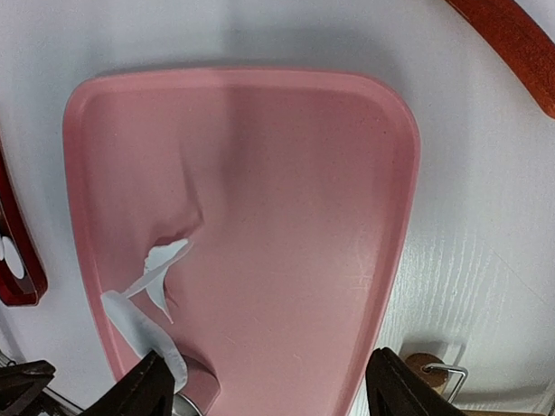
Which is farther out, the surface at (270,189) or the surface at (82,338)? Reply in plain English.
Answer: The surface at (82,338) is deeper.
Which is farther out, the surface at (324,130) or the surface at (257,292)? Reply in plain English.
Answer: The surface at (257,292) is deeper.
I need the actual distance from the surface at (257,292) to the surface at (247,158), not the on-screen one. Roughly is fine. Reply in plain English.
Answer: That's roughly 8 cm.
